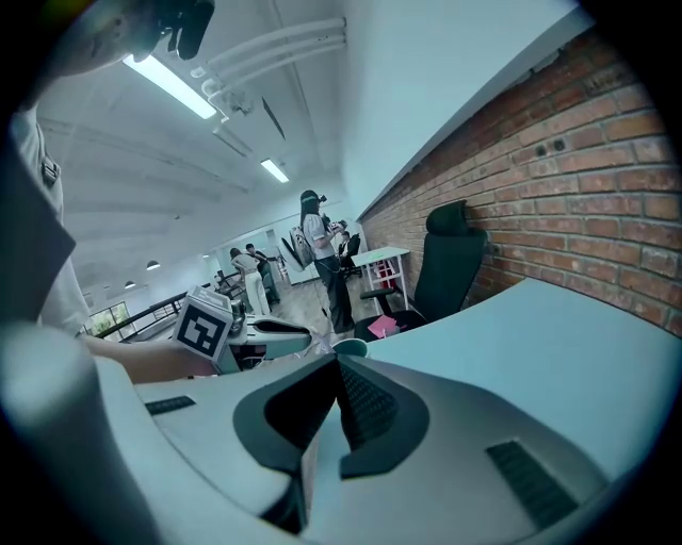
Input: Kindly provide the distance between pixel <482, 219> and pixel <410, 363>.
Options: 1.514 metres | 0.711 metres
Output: 0.711 metres
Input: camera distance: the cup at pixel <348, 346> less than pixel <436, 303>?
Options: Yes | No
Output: Yes
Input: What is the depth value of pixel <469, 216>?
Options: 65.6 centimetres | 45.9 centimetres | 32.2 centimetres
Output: 65.6 centimetres
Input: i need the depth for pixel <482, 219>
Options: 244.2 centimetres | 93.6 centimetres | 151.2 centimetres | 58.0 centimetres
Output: 58.0 centimetres
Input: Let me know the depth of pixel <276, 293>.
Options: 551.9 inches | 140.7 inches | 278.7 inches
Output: 140.7 inches
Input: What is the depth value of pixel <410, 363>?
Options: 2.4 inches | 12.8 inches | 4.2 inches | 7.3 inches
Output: 12.8 inches
